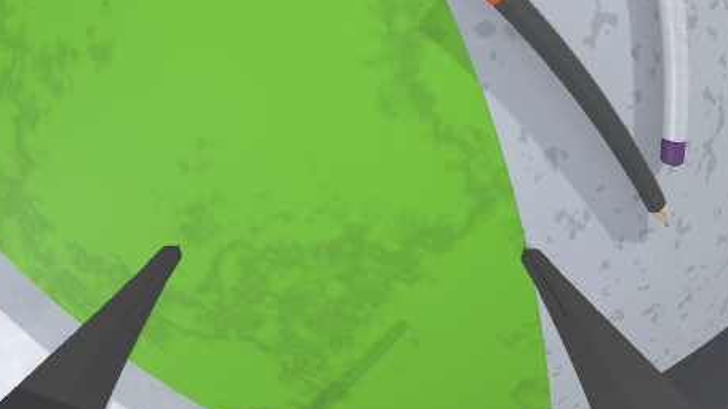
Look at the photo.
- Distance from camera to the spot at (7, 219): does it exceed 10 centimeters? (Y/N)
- Y
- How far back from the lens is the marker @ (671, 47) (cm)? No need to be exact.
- Estimated at 10 centimeters.
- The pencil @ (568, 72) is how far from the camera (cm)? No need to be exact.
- Roughly 10 centimeters from the viewpoint.
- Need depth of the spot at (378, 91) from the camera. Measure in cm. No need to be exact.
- Its depth is about 12 centimeters.
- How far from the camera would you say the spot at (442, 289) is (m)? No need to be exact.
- It's about 0.15 meters away.
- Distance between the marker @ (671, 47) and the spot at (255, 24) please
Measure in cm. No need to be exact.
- approx 15 centimeters
